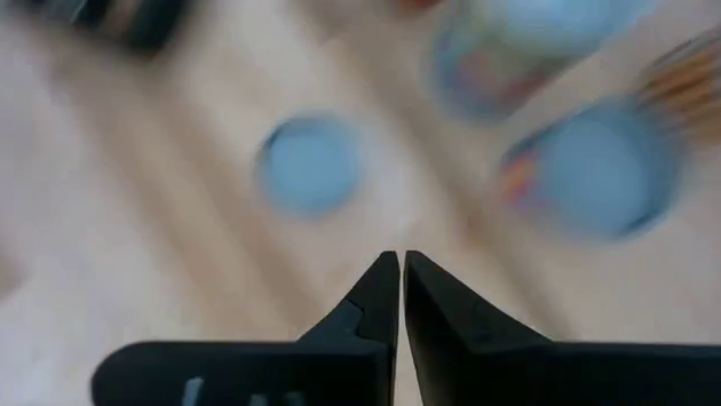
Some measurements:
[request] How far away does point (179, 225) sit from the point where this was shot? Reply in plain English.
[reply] The camera is 27.3 centimetres from point (179, 225).
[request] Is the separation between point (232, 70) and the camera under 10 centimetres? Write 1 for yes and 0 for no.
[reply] 0
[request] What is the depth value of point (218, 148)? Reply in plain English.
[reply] 27.6 centimetres or so.
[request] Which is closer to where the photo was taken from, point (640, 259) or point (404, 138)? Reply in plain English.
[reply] Point (640, 259) is closer.
